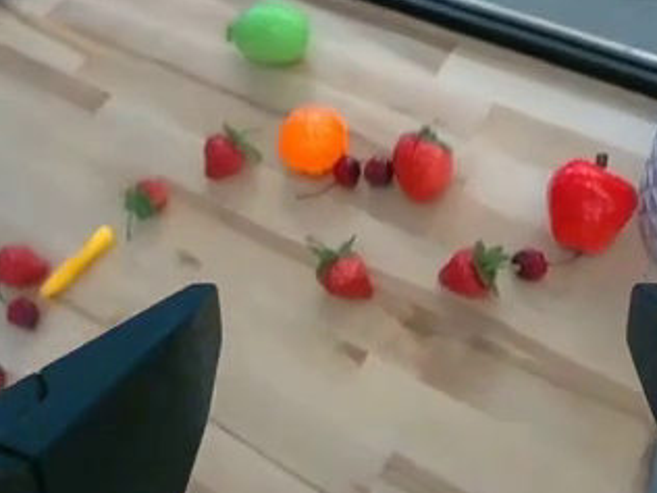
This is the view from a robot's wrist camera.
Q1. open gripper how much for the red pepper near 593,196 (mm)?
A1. Around 56 mm, I'd say.

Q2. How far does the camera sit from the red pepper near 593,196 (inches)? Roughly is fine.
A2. Its depth is about 17 in.

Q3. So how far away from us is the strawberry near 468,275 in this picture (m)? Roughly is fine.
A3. I'd say 0.44 m.

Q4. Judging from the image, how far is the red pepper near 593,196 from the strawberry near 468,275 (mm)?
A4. My estimate is 93 mm.

